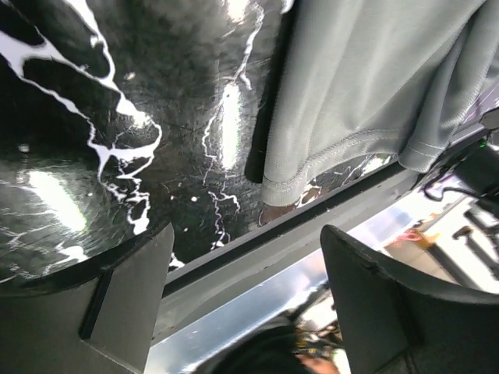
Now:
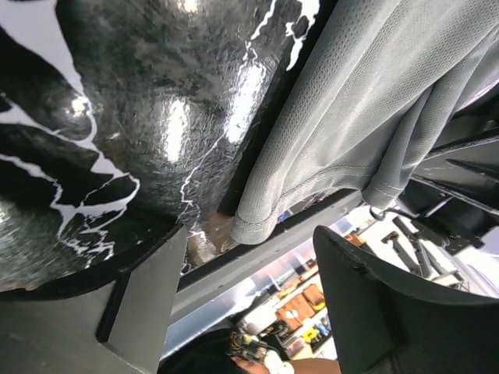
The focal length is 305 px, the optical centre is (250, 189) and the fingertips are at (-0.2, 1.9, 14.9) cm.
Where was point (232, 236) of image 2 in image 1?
[263, 200]
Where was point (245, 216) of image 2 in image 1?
[270, 174]
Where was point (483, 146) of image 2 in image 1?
out of view
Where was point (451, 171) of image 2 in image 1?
out of view
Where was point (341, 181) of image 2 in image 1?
[375, 146]
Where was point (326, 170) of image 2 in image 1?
[357, 134]
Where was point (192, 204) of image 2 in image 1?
[217, 160]
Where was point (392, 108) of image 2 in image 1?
[418, 57]
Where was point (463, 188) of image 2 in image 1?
out of view
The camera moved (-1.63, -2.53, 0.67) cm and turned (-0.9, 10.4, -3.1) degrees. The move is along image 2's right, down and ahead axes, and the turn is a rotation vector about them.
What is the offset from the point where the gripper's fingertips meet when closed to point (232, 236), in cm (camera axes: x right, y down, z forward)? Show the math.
In image 1: (263, 200)
Lens distortion: small
Without the rotation = (263, 200) rotated by (0.9, -10.4, 3.1) degrees = (207, 194)
Shift in y = 194 - 236 = -42 px
Pixels from centre = 194 - 189 = 5 px
Depth = (focal length * move down - pixels from centre * move ahead) / shift = (305 * (-2.53) - 5 * 0.67) / (-42) = (-771.65 - 3.35) / (-42) = -775 / (-42) = 18.5 cm
Right of the camera = (x - centre x) * depth / focal length = (232 - 250) * 18.5 / 305 = -1.1 cm
Down from the camera = (y - centre y) * depth / focal length = (236 - 189) * 18.5 / 305 = 2.9 cm
Offset = (right, down, depth) - fingertips = (-1.1, 2.9, 18.5) - (-0.2, 1.9, 14.9) = (-0.9, 1.0, 3.6) cm
Is that point where the fingertips would close? no
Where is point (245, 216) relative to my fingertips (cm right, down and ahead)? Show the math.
In image 1: (270, 174)
Lens distortion: small
Without the rotation = (270, 174) rotated by (0.9, -10.4, 3.1) degrees = (215, 169)
Shift in y = 169 - 216 = -47 px
Pixels from centre = 169 - 189 = -20 px
Depth = (focal length * move down - pixels from centre * move ahead) / shift = (305 * (-2.53) - (-20) * 0.67) / (-47) = (-771.65 - (-13.4)) / (-47) = -758.25 / (-47) = 16.1 cm
Right of the camera = (x - centre x) * depth / focal length = (245 - 250) * 16.1 / 305 = -0.3 cm
Down from the camera = (y - centre y) * depth / focal length = (216 - 189) * 16.1 / 305 = 1.4 cm
Offset = (right, down, depth) - fingertips = (-0.3, 1.4, 16.1) - (-0.2, 1.9, 14.9) = (-0.1, -0.5, 1.2) cm
Is that point where the fingertips would close? maybe
